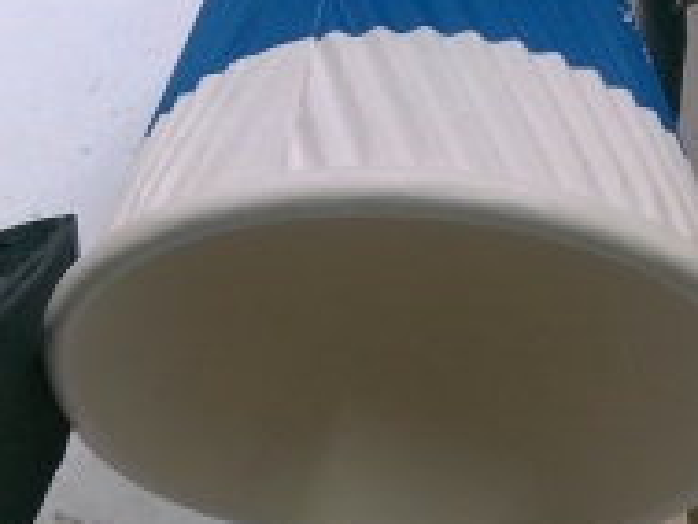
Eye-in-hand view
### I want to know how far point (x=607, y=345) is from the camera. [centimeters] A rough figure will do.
8

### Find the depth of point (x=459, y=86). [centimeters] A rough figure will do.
7

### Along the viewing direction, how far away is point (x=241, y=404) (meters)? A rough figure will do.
0.09

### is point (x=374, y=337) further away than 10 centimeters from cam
no

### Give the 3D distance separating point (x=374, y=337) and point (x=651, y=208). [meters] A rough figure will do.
0.03

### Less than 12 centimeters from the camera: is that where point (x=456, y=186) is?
yes

